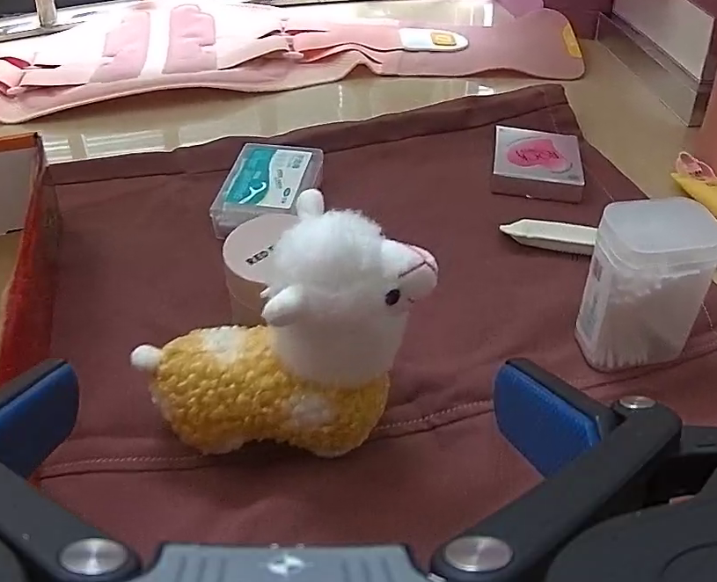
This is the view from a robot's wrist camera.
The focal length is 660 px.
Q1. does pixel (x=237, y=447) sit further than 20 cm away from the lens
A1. Yep.

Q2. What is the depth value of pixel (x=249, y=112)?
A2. 53.6 cm.

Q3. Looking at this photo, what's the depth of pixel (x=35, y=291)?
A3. 31.0 cm.

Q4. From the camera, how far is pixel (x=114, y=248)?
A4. 39.7 cm.

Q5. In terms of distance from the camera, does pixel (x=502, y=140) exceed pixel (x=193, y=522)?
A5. Yep.

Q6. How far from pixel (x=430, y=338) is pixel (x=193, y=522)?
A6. 15.6 cm.

